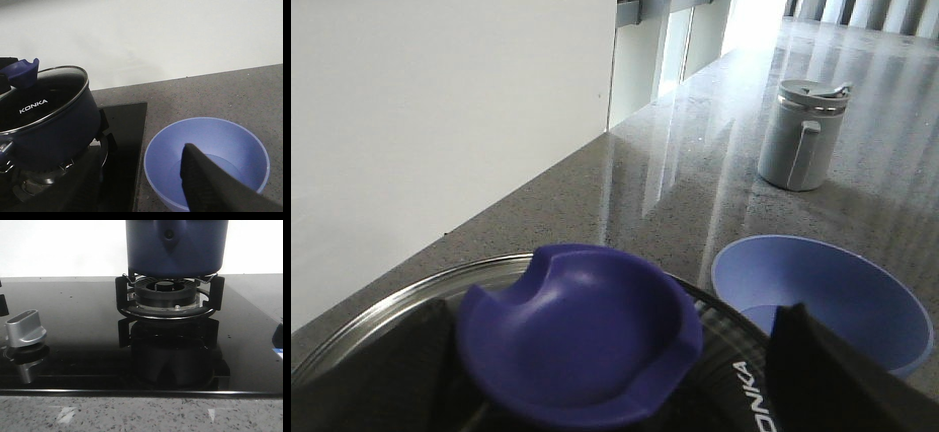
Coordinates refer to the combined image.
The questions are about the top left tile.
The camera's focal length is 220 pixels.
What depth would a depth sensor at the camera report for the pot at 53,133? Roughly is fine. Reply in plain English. Depth: 11 inches.
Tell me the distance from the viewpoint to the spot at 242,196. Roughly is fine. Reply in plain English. About 3 inches.
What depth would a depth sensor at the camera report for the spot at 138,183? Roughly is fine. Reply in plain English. Looks like 14 inches.
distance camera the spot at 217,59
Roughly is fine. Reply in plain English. I'd estimate 22 inches.
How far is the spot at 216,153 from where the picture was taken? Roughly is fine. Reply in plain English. 14 inches from the camera.
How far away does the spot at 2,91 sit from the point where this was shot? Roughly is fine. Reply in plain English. It's about 12 inches away.
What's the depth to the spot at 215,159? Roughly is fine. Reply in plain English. About 14 inches.
